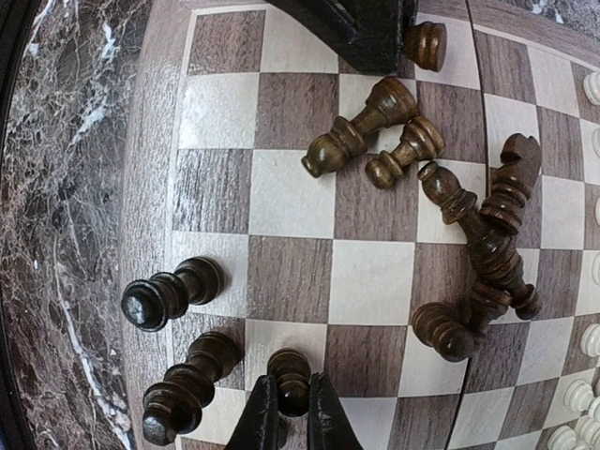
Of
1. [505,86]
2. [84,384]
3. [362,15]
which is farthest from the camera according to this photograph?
[84,384]

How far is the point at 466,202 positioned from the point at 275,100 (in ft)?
0.248

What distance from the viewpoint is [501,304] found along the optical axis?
0.301ft

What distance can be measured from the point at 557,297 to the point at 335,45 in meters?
0.137

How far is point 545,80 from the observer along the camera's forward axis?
0.339 feet

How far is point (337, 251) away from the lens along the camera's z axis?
0.363ft

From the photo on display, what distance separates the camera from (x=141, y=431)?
11.8 cm

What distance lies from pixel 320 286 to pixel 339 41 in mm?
83

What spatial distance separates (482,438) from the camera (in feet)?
0.350

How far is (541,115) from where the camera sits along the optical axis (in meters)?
0.104

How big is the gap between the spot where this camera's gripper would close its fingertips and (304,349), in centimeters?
2.0

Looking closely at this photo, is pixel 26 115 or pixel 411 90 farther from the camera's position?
pixel 26 115

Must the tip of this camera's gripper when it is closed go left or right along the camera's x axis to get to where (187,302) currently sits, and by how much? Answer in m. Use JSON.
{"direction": "left", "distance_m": 0.029}

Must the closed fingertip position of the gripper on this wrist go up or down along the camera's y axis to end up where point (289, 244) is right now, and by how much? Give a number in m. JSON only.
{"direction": "up", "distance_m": 0.045}

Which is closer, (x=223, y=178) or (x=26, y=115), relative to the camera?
(x=223, y=178)

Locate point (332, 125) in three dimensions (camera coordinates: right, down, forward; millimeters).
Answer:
(15, -36, 110)

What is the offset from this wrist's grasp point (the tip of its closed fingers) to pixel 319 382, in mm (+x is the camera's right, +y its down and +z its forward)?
(8, -8, -10)

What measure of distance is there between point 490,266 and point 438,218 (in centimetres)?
2.6

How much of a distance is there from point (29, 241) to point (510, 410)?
26.9 cm

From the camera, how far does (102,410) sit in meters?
0.145

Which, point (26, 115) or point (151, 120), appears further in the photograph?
point (26, 115)

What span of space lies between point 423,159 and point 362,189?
0.078 feet

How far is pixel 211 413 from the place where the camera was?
11.5cm

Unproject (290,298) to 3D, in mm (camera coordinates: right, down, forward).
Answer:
(0, 26, 112)

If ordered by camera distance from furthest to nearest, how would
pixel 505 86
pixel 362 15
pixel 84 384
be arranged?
pixel 84 384, pixel 505 86, pixel 362 15

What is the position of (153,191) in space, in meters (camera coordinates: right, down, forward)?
(-0.053, -0.013, 0.116)

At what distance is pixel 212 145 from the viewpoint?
0.373ft
